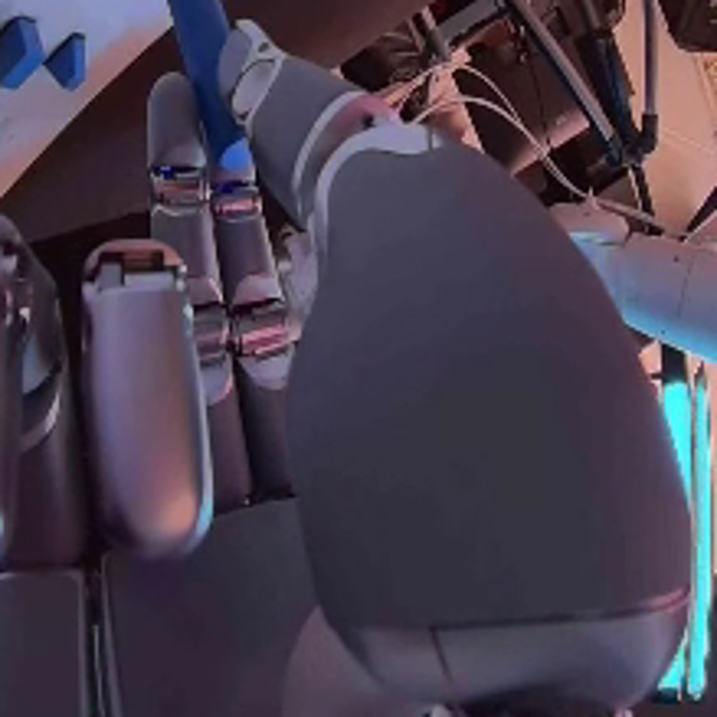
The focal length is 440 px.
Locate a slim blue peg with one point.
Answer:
(204, 60)

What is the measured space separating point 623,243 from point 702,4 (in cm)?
306.8

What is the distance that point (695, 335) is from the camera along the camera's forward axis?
0.39 m

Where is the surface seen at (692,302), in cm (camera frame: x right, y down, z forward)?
(34.1, -2.8, 38.1)

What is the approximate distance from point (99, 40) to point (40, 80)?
0.04 metres

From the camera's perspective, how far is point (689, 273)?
382mm

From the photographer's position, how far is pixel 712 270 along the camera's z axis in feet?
1.21

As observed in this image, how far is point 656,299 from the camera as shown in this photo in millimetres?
405

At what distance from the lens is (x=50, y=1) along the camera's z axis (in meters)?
0.14

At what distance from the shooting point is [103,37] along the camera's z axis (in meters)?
0.19

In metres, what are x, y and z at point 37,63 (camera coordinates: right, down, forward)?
(-0.141, -0.096, 0.140)

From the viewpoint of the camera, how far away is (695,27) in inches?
82.57

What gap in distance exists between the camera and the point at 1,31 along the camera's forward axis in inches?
4.97
